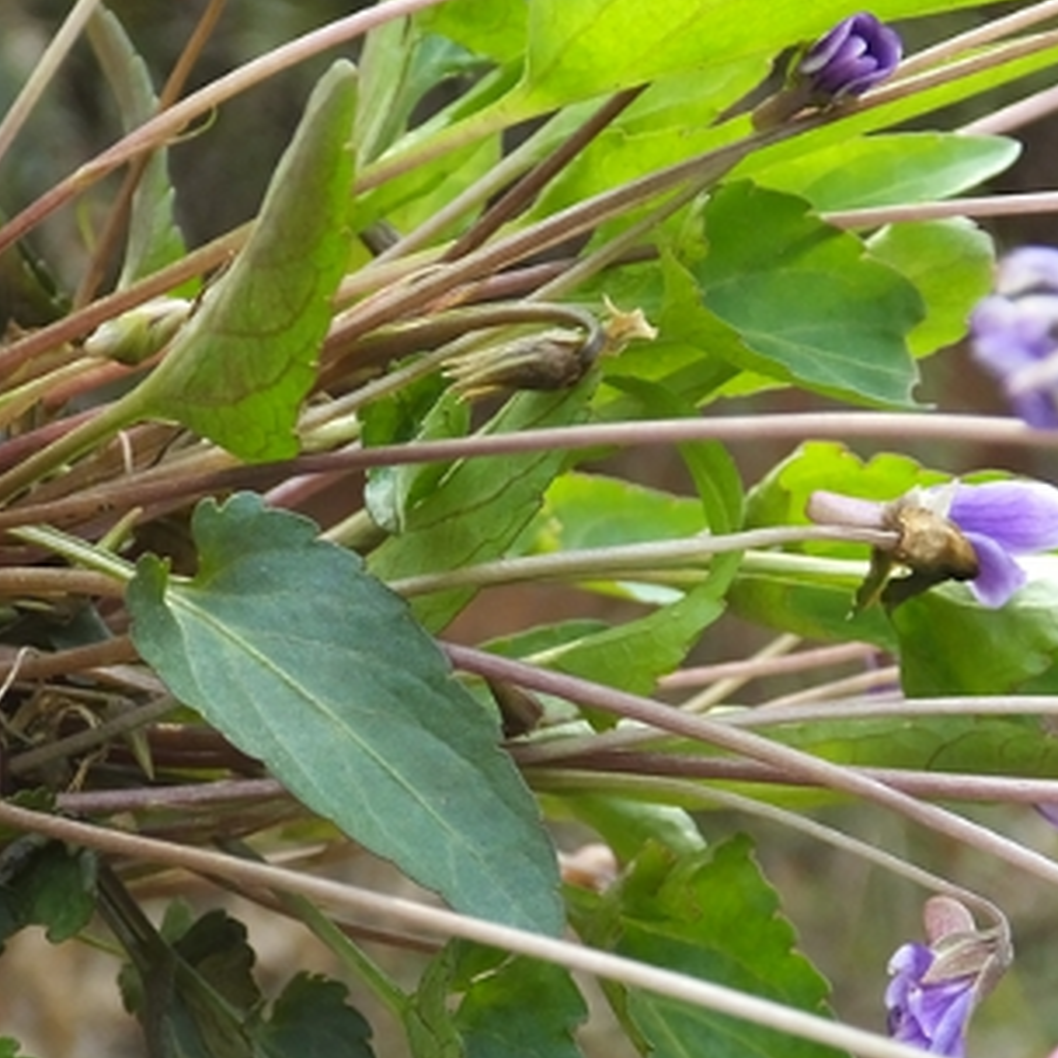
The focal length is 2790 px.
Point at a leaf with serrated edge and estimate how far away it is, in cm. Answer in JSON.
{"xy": [346, 708], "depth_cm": 16.1}
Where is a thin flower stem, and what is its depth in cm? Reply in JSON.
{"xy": [419, 924], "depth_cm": 15.7}
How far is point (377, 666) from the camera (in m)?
0.161
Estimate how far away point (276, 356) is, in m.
0.158
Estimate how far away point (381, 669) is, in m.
0.161
